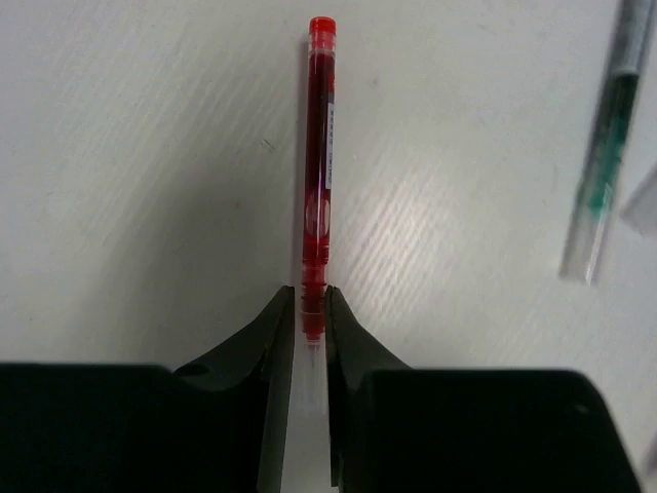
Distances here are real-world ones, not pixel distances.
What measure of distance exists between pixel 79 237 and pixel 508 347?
0.591 feet

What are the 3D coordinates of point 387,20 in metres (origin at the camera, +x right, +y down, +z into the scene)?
(0.023, -0.091, 0.156)

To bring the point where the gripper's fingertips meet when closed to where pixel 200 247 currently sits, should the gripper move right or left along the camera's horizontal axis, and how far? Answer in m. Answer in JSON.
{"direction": "left", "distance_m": 0.044}

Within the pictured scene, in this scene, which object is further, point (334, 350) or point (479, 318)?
point (479, 318)

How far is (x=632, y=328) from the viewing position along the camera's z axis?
170 millimetres

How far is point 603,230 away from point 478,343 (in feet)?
0.230

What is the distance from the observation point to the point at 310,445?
16.7 cm

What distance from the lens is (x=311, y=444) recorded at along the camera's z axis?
0.548ft

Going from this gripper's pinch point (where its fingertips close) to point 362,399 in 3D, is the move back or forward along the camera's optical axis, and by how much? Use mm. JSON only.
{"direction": "back", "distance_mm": 111}

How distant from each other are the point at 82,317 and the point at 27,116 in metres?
0.081

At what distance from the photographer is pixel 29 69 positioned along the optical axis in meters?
0.151

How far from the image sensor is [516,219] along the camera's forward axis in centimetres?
16.4

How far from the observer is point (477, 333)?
16.7 centimetres

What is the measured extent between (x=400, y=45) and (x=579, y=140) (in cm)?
8.2

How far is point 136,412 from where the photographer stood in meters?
0.032

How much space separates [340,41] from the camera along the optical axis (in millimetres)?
156

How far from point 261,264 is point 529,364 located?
12.0 centimetres

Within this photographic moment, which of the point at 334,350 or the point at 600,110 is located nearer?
the point at 334,350

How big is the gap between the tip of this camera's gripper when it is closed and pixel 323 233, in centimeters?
2.4

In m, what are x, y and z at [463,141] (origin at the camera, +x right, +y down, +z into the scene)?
(0.054, -0.045, 0.161)

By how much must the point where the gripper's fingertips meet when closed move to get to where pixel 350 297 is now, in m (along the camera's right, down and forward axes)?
(0.015, 0.002, 0.014)

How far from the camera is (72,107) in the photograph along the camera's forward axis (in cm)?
15.3

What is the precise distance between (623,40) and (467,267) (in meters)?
0.108

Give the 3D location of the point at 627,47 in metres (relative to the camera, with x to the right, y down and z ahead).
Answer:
(0.116, -0.080, 0.155)

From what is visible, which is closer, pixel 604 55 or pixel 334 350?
pixel 334 350
